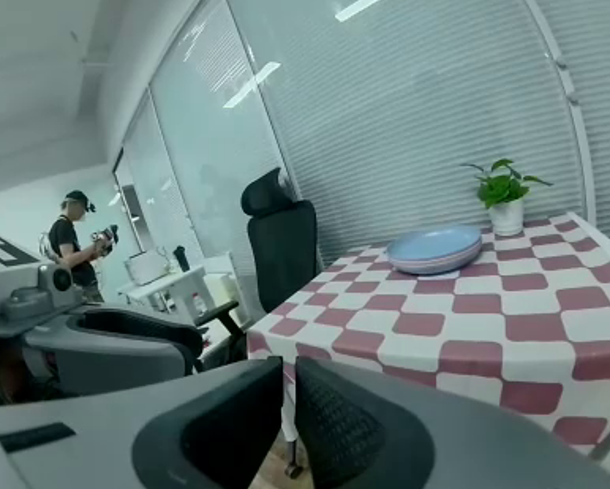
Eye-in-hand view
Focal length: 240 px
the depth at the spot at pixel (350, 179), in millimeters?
The spot at pixel (350, 179) lies at roughly 960 mm from the camera.
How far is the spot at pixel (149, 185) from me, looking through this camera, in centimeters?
Relative to the camera, the spot at pixel (149, 185) sits at a depth of 208.1 cm.
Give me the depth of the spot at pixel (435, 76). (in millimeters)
The spot at pixel (435, 76) has a depth from the camera of 641 mm.
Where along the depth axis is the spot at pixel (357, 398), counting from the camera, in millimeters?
From the viewpoint of this photo, the spot at pixel (357, 398) is 71 mm away.
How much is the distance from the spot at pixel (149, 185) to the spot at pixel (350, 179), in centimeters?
From the spot at pixel (149, 185) to the spot at pixel (350, 179) it is 210.4 cm.
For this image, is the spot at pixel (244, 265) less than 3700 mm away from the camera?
Yep.
